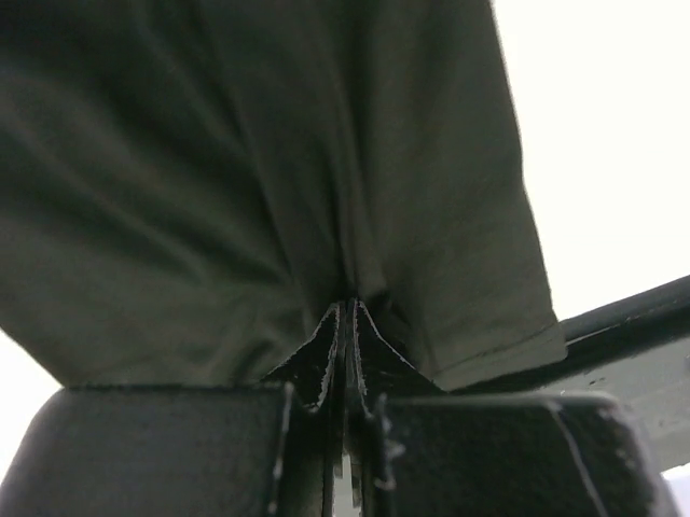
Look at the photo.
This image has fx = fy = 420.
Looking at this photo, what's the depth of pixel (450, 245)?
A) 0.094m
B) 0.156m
B) 0.156m
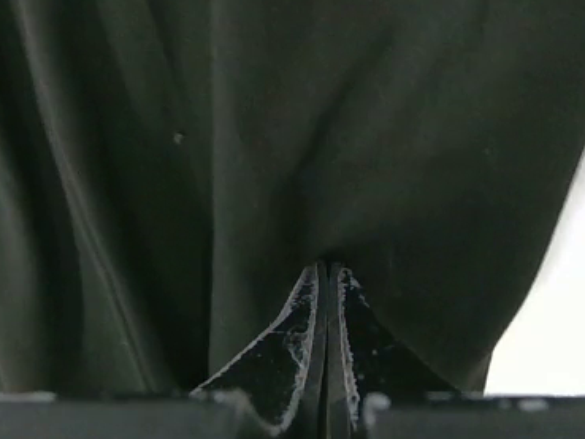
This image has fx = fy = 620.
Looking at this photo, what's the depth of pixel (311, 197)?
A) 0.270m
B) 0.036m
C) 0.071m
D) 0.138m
D) 0.138m
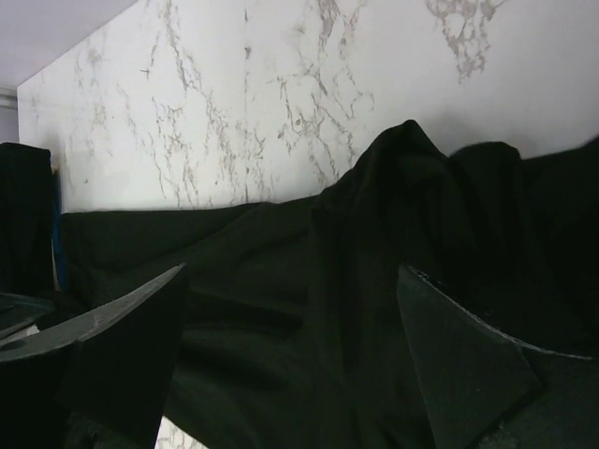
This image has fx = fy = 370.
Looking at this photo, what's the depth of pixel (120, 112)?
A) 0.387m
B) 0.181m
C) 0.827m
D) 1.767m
A) 0.387m
